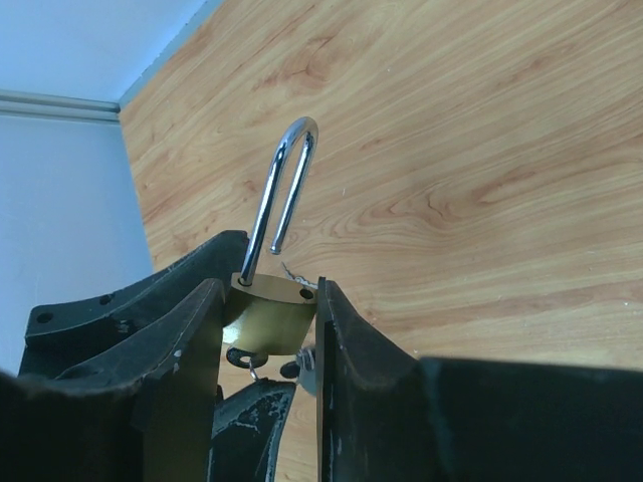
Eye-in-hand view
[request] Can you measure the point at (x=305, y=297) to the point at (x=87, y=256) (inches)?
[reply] Approx. 26.3 in
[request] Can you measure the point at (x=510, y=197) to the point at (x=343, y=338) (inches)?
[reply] Approx. 12.2 in
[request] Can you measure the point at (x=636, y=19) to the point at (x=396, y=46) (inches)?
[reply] Approx. 6.9 in
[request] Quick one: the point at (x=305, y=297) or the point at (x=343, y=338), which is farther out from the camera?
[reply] The point at (x=305, y=297)
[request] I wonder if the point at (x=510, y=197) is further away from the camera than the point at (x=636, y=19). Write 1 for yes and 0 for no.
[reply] 1
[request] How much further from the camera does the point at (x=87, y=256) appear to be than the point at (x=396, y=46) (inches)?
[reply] Approx. 11.5 in
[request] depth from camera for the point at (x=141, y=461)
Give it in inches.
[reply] Approx. 2.6 in
